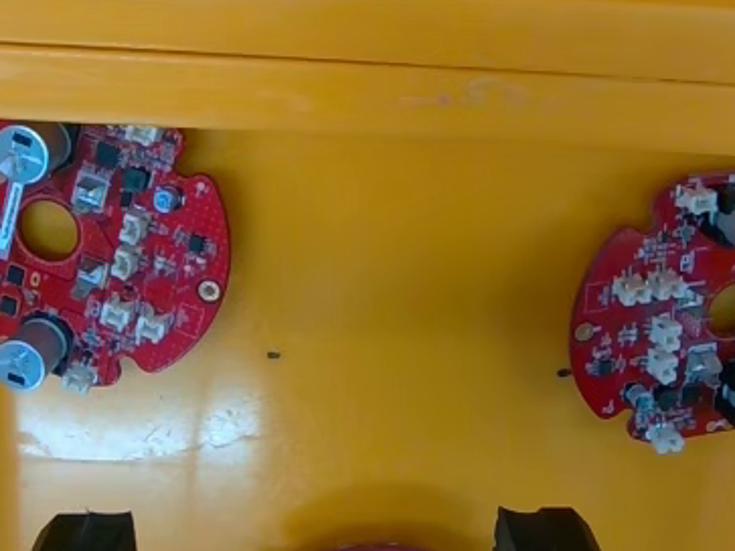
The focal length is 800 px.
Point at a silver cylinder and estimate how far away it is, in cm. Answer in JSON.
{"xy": [37, 349], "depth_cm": 22.2}
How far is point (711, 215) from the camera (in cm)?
22.6
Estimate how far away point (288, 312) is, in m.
0.249
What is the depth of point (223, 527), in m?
0.276
